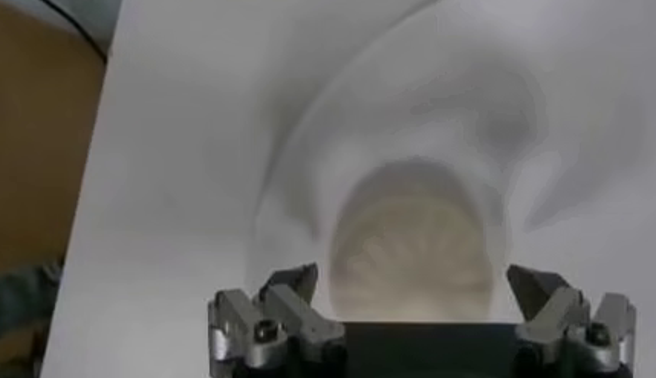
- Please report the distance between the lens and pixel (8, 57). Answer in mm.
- ~1072 millimeters
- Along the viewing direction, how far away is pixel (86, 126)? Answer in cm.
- ~106.9 centimeters
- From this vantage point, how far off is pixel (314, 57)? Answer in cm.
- ~25.4 centimeters
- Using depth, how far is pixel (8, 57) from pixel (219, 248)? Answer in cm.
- ~103.3 centimeters
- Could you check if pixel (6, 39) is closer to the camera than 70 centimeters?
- no
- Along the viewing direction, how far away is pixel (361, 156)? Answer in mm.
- ~247 millimeters
